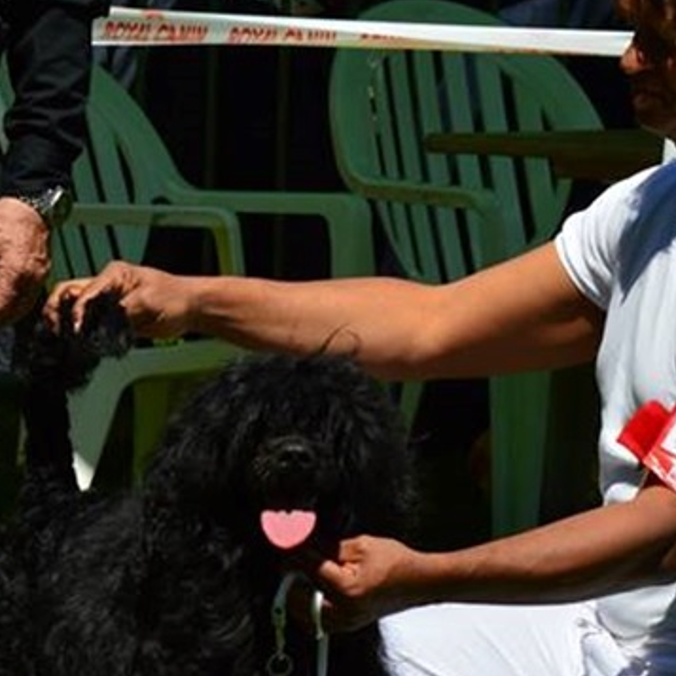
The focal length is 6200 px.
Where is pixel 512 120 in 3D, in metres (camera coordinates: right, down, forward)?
(0.48, -0.60, 17.02)

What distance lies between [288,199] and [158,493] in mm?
7685

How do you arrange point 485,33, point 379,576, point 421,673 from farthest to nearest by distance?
point 485,33
point 421,673
point 379,576

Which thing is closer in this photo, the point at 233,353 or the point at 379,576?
the point at 379,576

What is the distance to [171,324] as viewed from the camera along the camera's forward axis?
8394 millimetres

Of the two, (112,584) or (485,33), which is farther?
(485,33)

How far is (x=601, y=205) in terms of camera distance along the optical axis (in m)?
8.66

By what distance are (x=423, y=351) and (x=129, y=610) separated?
1.14 metres

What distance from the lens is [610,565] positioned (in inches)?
295

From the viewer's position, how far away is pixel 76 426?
14326mm

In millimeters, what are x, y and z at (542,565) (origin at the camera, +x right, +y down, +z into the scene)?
(245, 272, 7421)

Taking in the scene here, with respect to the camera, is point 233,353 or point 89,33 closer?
point 89,33

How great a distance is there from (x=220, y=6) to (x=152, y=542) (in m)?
8.63

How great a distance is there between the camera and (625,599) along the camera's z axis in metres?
8.41

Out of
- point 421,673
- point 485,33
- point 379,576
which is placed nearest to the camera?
point 379,576

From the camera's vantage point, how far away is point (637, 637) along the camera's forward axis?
8391 millimetres

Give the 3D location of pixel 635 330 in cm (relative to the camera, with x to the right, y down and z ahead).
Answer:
(39, -1, 822)

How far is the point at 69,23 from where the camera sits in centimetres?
952

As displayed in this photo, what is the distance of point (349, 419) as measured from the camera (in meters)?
7.27

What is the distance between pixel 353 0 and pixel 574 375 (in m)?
3.57

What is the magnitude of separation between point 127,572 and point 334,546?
0.52 m

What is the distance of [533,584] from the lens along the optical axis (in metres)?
7.42

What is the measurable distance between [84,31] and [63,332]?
1.57 metres
